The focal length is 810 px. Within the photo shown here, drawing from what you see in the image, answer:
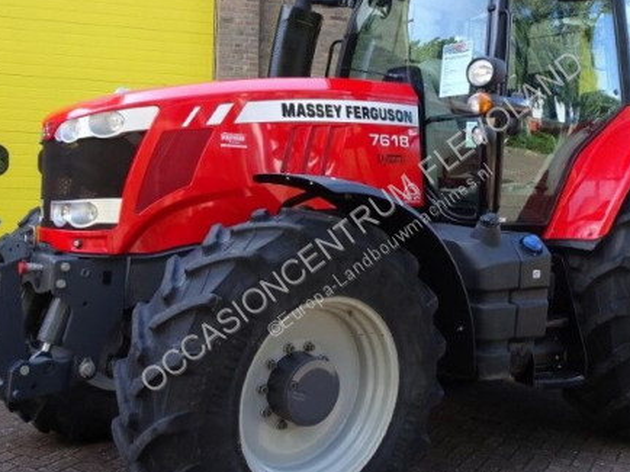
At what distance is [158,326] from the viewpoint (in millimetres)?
2660

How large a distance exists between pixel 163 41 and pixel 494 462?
5.81 m

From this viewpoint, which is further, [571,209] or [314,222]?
[571,209]

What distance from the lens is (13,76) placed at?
799cm

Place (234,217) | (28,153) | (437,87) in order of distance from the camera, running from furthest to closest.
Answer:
1. (28,153)
2. (437,87)
3. (234,217)

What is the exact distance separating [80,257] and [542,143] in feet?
7.54

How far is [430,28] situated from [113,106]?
1.63m

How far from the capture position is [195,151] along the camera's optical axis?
3.15 metres

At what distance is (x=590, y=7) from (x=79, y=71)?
5.40 m

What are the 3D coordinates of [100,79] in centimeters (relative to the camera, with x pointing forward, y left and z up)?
(815, 211, 155)

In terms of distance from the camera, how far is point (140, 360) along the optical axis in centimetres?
266

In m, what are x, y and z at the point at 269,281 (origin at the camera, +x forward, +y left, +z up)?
(2.74, 0.15, -0.15)

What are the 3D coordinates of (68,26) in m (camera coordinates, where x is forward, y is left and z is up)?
(8.04, 2.39, 2.04)

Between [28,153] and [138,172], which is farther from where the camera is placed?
[28,153]

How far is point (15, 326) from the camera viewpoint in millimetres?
3159

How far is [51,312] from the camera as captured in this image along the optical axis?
3196 millimetres

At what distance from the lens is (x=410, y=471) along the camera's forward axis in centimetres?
375

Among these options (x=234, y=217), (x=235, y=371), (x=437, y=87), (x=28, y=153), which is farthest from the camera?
(x=28, y=153)

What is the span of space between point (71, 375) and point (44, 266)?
43cm

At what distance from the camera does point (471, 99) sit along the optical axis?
3.50m

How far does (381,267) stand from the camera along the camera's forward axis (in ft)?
9.89

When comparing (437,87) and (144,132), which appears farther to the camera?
(437,87)

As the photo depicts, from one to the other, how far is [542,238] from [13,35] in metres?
5.99
